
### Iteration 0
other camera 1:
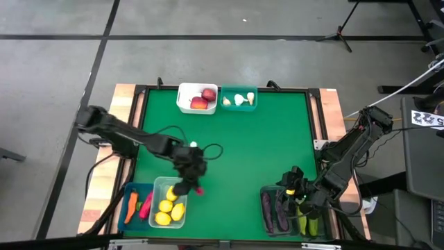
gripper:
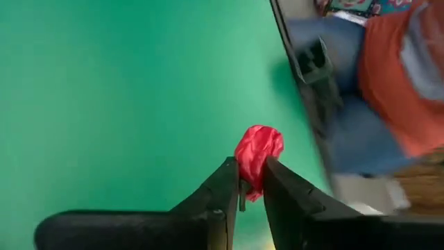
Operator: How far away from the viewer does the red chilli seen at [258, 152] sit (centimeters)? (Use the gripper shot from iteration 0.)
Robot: 10 cm

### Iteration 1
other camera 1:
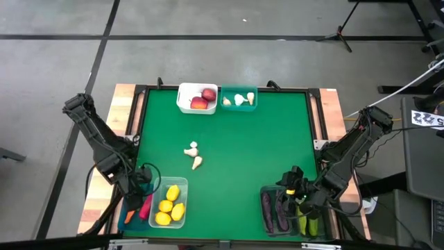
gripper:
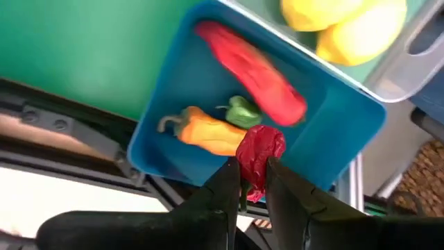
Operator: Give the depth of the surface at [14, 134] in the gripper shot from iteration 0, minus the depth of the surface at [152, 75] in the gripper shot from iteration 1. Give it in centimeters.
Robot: -5 cm
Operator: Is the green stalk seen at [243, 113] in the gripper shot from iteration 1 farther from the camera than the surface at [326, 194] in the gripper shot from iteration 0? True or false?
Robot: true
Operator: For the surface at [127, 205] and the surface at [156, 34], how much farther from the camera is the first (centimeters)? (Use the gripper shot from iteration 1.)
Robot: 7 cm
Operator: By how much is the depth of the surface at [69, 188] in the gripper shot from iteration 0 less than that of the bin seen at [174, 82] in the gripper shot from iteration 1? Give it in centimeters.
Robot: 4 cm
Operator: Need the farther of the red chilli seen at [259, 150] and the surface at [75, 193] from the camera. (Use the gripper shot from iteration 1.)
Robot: the surface at [75, 193]
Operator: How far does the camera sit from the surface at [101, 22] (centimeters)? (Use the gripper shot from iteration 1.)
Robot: 18 cm
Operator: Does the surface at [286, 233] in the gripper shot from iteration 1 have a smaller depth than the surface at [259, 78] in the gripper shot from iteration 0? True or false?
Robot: true
